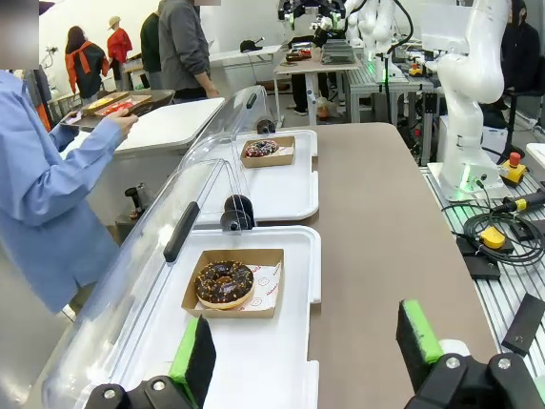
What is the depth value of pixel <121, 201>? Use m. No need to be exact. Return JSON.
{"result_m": 1.70}
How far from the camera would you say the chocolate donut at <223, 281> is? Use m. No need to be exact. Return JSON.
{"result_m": 0.52}
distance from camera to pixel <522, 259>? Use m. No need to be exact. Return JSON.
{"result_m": 0.64}
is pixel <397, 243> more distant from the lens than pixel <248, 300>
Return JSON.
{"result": true}
